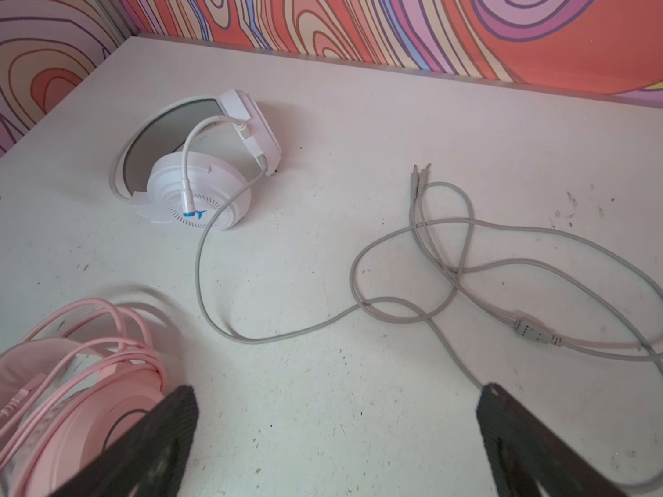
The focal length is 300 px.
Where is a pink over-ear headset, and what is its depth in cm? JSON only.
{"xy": [33, 426], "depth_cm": 20.6}
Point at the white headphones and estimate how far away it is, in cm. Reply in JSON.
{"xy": [194, 179], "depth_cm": 27.6}
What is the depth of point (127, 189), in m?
0.346
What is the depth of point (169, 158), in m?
0.281
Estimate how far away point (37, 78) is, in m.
0.550
